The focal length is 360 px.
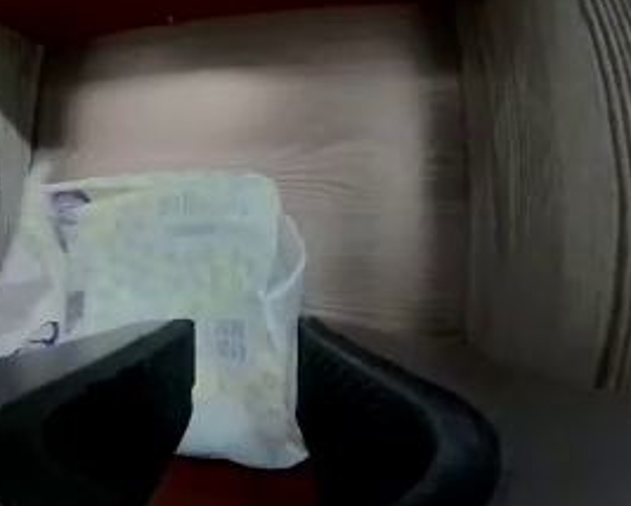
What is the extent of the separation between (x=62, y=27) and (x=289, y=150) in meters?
0.180

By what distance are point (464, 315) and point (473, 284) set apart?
0.78 inches

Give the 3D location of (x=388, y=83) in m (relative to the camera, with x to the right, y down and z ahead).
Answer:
(0.044, -0.091, 0.185)

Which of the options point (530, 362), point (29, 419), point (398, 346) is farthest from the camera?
point (530, 362)

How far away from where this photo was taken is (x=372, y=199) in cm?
19.7

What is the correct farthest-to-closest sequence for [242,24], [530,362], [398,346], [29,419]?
[242,24], [530,362], [398,346], [29,419]

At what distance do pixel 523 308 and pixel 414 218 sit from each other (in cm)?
7.6

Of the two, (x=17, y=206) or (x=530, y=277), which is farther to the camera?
(x=17, y=206)

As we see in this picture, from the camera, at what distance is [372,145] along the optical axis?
0.192m

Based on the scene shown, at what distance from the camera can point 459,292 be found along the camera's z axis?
20.3 centimetres

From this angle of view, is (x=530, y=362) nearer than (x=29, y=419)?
No

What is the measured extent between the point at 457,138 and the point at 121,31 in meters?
0.225

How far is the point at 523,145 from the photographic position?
0.131 meters

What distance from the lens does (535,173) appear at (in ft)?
0.408

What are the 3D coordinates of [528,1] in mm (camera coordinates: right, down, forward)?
(82, -82, 102)

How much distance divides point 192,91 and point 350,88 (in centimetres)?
9.6

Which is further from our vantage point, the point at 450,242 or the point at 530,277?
the point at 450,242

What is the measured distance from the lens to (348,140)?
192 millimetres

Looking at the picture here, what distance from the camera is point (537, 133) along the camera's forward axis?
0.119 metres

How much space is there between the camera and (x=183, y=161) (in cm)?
19.8

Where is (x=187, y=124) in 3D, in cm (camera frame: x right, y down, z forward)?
(-7.6, -7.5, 19.4)

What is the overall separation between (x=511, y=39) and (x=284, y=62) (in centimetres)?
12.0

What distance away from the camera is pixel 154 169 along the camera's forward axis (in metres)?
0.199
